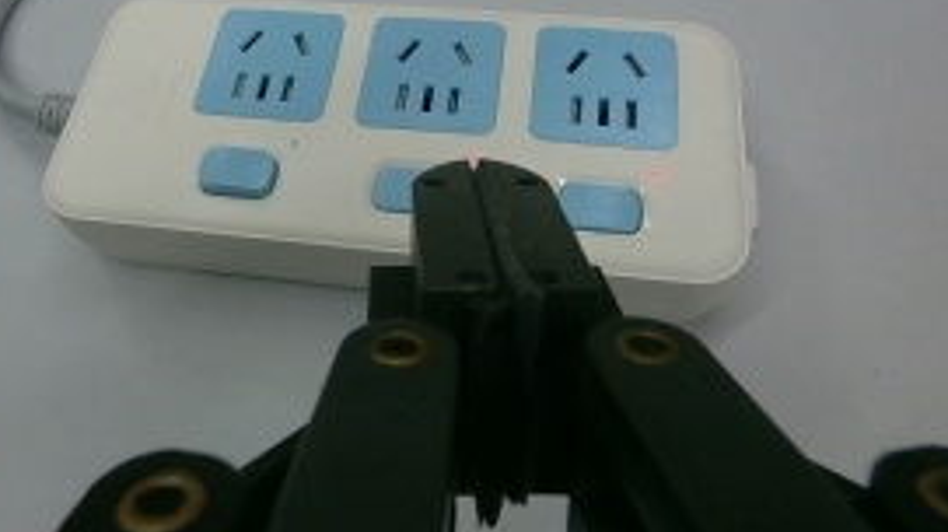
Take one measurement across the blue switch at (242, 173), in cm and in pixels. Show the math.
Real span ≈ 1.9 cm
Endpoints: (201, 173), (278, 173)
Apparent span = 278 - 201 = 77 px
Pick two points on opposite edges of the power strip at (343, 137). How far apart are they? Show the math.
Real span ≈ 16.6 cm
Endpoints: (74, 111), (753, 178)
Apparent span = √((753 - 74)² + (178 - 111)²) = 682 px
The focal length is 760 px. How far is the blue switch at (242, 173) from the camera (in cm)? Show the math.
Depth = focal length × real span / apparent span = 760 × 1.9 / 77 = 18.8 cm
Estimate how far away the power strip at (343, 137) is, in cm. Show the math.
Depth = focal length × real span / apparent span = 760 × 16.6 / 682 = 18.5 cm
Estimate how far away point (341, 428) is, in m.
0.062
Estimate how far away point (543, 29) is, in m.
0.193
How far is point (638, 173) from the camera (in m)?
0.171
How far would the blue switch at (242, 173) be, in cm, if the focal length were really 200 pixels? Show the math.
Depth = focal length × real span / apparent span = 200 × 1.9 / 77 = 4.9 cm
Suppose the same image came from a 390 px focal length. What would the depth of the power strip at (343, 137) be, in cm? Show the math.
Depth = focal length × real span / apparent span = 390 × 16.6 / 682 = 9.5 cm
